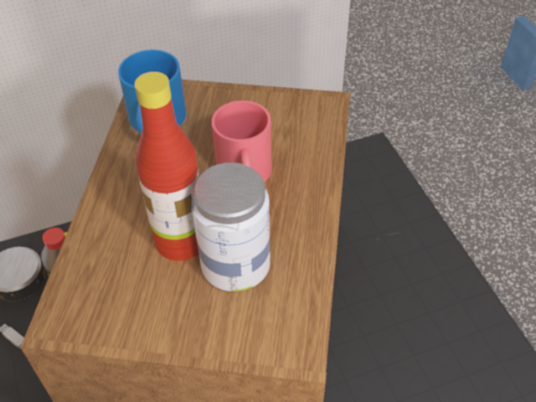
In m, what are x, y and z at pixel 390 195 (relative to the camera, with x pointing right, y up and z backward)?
(0.214, 0.010, -1.201)

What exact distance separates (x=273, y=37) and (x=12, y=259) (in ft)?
2.02

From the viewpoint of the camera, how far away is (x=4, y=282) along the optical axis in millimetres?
1054

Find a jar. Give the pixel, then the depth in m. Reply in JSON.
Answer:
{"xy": [232, 225], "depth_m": 0.653}

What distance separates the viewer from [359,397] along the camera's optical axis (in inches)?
37.93

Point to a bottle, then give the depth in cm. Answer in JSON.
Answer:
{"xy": [166, 170], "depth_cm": 65.7}

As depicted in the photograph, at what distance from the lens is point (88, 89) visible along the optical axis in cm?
123.6

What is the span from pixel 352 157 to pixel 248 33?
0.983ft

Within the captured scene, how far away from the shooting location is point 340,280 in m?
1.09

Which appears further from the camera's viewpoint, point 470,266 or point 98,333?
point 470,266

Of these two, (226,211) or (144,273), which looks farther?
(144,273)

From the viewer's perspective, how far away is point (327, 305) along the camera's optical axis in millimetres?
727

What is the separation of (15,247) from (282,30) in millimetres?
619

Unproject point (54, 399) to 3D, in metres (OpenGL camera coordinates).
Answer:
(-0.247, -0.229, -0.795)

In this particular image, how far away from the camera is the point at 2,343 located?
40.39 inches

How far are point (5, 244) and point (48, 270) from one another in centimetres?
18.3

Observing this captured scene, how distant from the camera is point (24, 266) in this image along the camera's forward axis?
1.07m

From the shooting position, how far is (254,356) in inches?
27.16

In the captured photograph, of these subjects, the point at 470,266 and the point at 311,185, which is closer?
the point at 311,185
